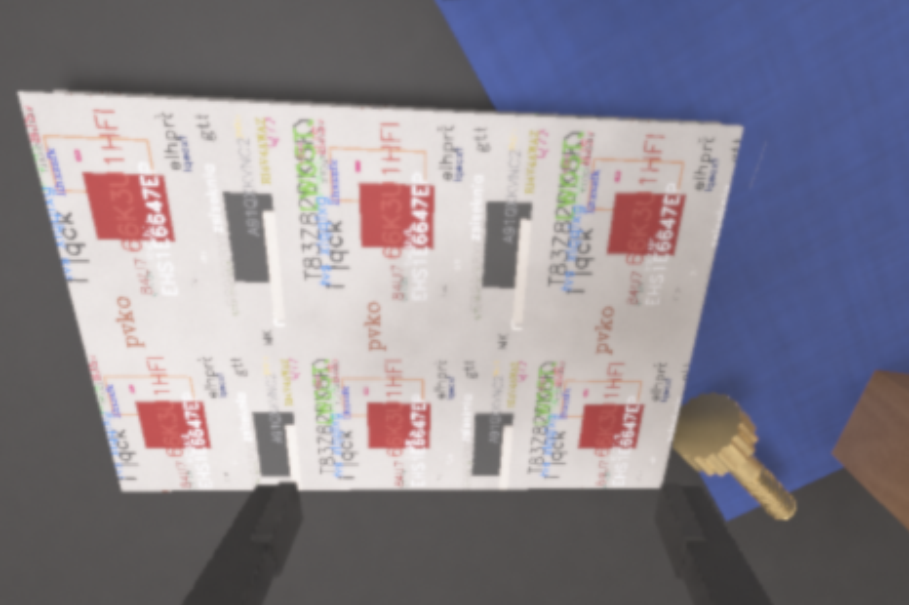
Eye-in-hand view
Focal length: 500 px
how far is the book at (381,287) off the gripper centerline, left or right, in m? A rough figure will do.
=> Left: 0.03 meters.
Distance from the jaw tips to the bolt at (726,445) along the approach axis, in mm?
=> Roughly 48 millimeters.
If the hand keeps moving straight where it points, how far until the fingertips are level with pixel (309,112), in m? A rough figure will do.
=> Roughly 0.05 meters.
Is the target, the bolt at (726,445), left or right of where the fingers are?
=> Right.
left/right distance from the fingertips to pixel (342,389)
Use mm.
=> Left: 48 millimeters.
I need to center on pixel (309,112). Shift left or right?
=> Left.
